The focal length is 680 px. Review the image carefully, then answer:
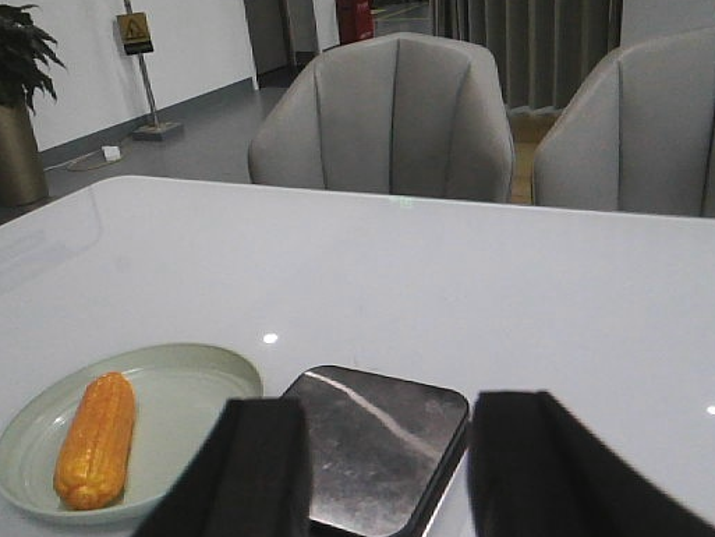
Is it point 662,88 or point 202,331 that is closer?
point 202,331

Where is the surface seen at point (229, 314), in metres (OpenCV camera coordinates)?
(-0.132, 0.047, 0.711)

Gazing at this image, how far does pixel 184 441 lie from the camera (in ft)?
1.726

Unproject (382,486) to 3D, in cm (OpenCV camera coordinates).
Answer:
(1.5, 13.2, 42.0)

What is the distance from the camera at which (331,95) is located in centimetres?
128.4

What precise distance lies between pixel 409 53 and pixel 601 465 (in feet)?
3.996

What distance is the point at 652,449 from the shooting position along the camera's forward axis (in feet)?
1.575

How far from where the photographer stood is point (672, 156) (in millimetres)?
1078

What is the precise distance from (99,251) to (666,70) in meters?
0.878

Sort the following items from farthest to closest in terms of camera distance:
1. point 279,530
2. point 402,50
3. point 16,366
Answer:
point 402,50, point 16,366, point 279,530

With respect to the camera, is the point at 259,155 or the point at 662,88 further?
the point at 259,155

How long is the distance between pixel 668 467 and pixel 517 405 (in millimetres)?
417

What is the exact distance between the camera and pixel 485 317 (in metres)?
0.659

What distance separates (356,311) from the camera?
0.691 m

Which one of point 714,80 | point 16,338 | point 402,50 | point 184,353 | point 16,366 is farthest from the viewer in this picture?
point 402,50

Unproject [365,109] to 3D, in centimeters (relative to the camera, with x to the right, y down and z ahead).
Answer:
(1.6, -29.8, 128.3)

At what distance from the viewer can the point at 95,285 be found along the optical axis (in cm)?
80.6

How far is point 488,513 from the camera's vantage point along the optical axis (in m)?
0.091

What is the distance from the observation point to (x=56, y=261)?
87.9cm

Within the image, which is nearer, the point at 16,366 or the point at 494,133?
the point at 16,366

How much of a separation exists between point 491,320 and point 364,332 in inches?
4.79

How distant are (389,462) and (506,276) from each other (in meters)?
0.341

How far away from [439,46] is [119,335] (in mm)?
791
